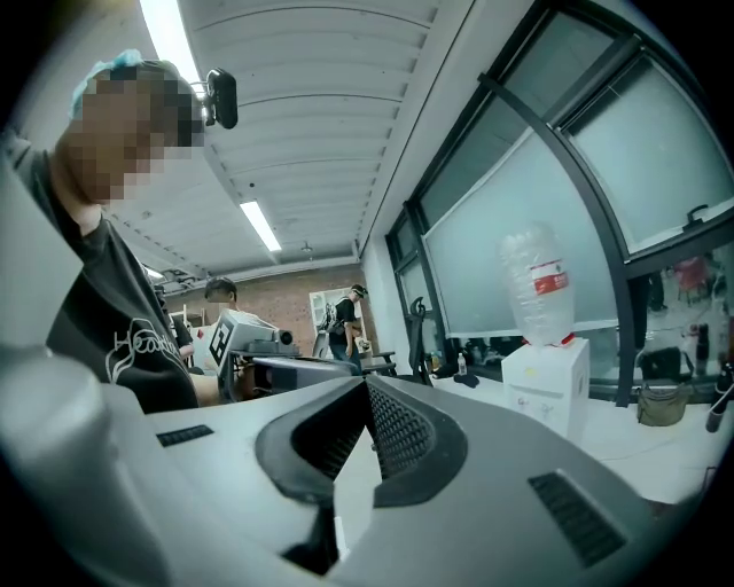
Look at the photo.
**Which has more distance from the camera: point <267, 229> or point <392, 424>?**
point <267, 229>

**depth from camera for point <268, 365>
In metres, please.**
0.14

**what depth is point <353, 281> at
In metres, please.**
3.96

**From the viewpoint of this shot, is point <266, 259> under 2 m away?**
no

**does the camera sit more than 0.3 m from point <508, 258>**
yes

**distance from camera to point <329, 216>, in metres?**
2.79

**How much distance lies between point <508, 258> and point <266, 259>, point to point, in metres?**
3.95

